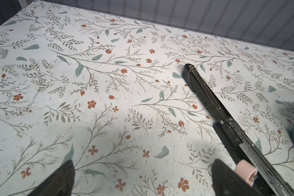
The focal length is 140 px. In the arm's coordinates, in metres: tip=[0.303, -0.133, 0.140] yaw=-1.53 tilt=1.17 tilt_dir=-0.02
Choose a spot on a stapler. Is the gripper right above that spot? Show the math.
Stapler: at (223, 118)
Where the gripper would land: (127, 191)
Offset right in the picture ≈ 0.168 m
Offset up in the picture ≈ 0.102 m
Picture right, in the arm's axes = (cos(yaw), sin(yaw)) = (cos(-1.53), sin(-1.53)) = (0.041, -0.999)
Picture up, in the arm's axes = (-sin(yaw), cos(yaw)) = (0.999, 0.041)
Move = offset right * picture right + offset up * picture up = 0.168 * (0.041, -0.999) + 0.102 * (0.999, 0.041) = (0.109, -0.164) m
New position = tip + move = (0.303, -0.133) + (0.109, -0.164) = (0.412, -0.297) m
Length of the move = sqrt(0.109^2 + (-0.164)^2) = 0.197 m
Lined up (within 0.02 m)? 0.197 >= 0.02, so no
